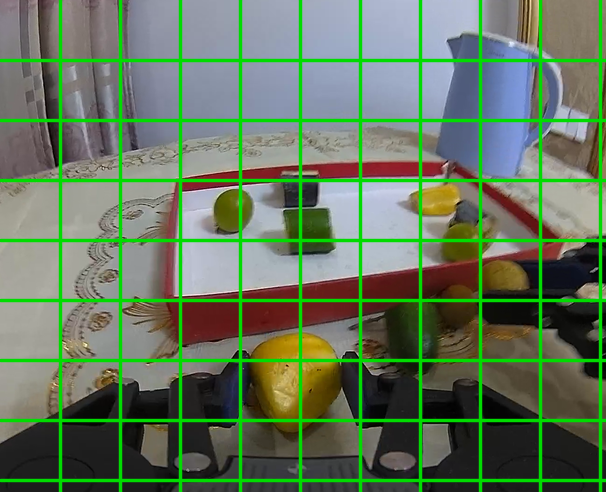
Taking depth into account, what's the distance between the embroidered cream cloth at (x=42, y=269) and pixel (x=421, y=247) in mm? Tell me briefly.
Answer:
Somewhere around 327 mm.
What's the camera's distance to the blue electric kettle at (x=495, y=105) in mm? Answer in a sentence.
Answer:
It's 452 mm away.
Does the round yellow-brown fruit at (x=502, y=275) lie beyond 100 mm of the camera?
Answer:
yes
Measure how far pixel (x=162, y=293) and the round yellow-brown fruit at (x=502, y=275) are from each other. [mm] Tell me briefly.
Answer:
Approximately 210 mm.
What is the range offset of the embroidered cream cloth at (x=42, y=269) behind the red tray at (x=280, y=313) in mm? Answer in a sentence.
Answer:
It's 53 mm deeper.
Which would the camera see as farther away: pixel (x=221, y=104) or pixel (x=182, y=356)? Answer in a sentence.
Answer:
Pixel (x=221, y=104) is further away.
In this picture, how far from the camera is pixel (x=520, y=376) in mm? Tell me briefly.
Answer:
Roughly 170 mm.
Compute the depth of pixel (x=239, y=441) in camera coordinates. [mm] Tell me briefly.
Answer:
Roughly 138 mm.
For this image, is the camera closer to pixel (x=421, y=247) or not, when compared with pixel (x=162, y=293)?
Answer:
no
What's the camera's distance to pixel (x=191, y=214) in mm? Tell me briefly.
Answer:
Roughly 319 mm from the viewpoint.
